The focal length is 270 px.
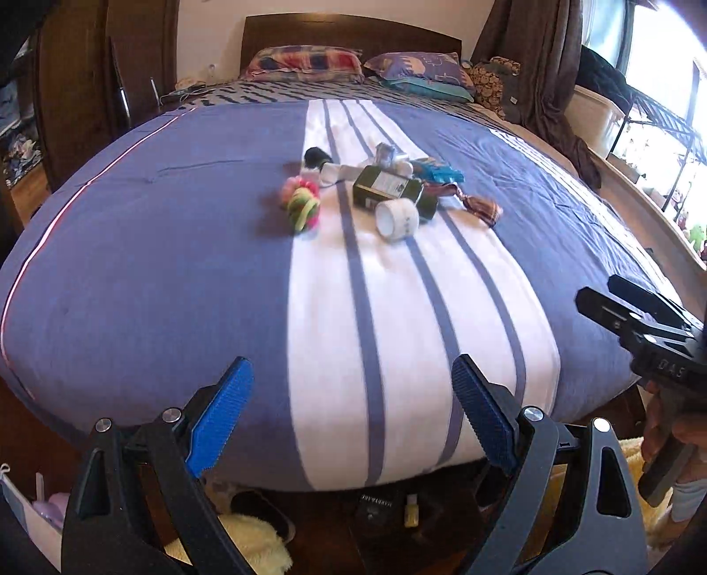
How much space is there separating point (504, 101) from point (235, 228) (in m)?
1.72

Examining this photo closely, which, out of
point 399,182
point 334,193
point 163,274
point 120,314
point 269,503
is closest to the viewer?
point 120,314

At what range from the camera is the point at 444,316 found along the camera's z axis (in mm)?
177

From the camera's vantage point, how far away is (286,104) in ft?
2.07

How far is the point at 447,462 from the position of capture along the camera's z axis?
168mm

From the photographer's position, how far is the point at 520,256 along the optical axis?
0.23 m

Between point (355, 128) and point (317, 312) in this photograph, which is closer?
point (317, 312)

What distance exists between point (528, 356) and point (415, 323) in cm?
9.1

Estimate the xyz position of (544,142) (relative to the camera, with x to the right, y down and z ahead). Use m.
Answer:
(0.931, -0.704, 0.958)

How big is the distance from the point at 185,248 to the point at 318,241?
11.7cm

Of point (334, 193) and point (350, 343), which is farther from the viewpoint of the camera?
point (334, 193)

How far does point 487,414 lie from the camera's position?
7.5 centimetres

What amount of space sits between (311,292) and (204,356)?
82 mm

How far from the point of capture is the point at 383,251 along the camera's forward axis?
0.22 meters

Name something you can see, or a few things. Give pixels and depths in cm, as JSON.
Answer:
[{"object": "teal packet", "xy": [440, 170], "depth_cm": 27.2}, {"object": "brown wrapper", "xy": [482, 206], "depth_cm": 26.0}, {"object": "dark green bottle", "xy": [389, 188], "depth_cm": 24.4}]

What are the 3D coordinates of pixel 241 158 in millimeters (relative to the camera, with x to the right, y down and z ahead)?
(-158, -181, 331)

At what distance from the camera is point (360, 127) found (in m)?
0.48

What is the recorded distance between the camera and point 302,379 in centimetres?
14.5
